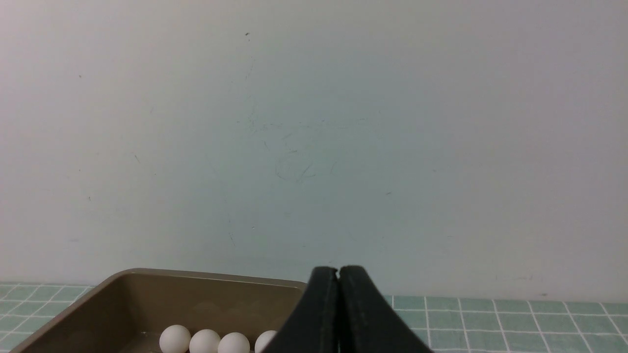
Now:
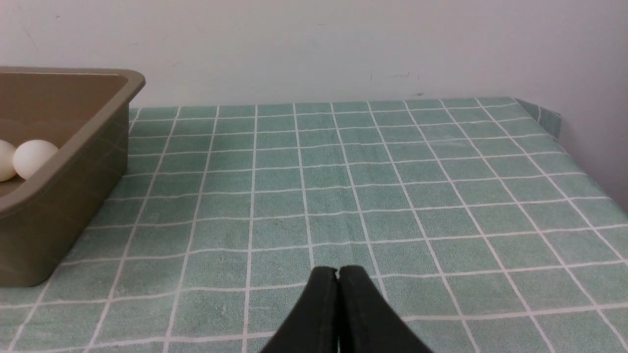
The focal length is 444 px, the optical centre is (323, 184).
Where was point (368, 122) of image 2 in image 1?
[494, 325]
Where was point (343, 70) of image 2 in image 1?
[470, 272]
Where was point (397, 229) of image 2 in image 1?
out of view
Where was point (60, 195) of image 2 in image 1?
out of view
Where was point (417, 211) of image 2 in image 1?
out of view
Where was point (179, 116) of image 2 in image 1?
hidden
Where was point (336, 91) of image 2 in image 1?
[463, 288]
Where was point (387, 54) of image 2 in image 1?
[510, 261]
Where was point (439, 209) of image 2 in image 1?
out of view
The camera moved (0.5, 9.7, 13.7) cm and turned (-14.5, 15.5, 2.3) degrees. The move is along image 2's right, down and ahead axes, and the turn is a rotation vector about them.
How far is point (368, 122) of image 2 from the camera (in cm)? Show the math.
In image 1: (494, 325)
Lens distortion: small
Without the rotation = (494, 325) rotated by (14.5, -15.5, -2.3) degrees = (364, 199)
Parallax in y = 199 - 122 = 77 px
Pixels from centre = 199 - 184 = 15 px
Depth = (focal length × move down - pixels from centre × move ahead) / parallax = (444 × 9.7 - 15 × 13.7) / 77 = (4306.8 - 205.5) / 77 = 4101.3 / 77 = 53.3 cm
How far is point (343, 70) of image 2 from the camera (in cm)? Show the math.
In image 1: (470, 272)
Lens distortion: small
Without the rotation = (470, 272) rotated by (14.5, -15.5, -2.3) degrees = (344, 153)
Parallax in y = 153 - 70 = 83 px
Pixels from centre = 153 - 184 = -31 px
Depth = (focal length × move down - pixels from centre × move ahead) / parallax = (444 × 9.7 - (-31) × 13.7) / 83 = (4306.8 - (-424.7)) / 83 = 4731.5 / 83 = 57.0 cm
